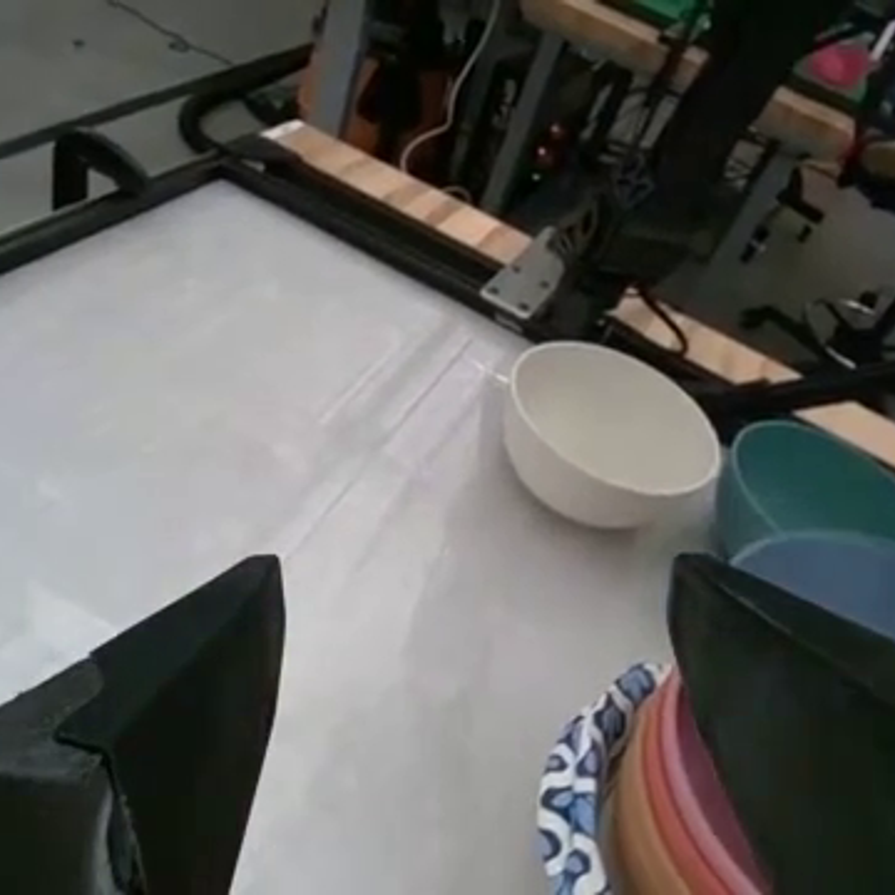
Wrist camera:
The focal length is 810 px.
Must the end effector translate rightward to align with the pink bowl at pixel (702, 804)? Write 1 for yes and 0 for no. 1
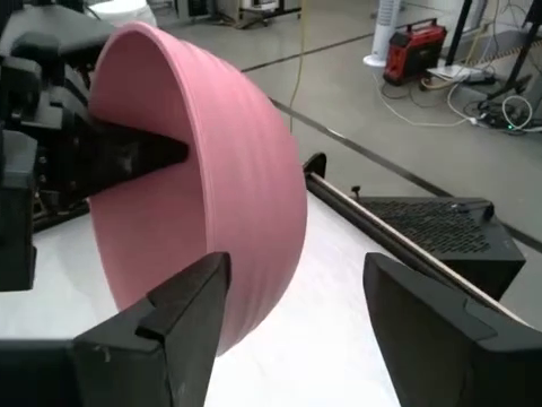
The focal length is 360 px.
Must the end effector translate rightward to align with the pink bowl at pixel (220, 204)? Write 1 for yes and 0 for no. 0
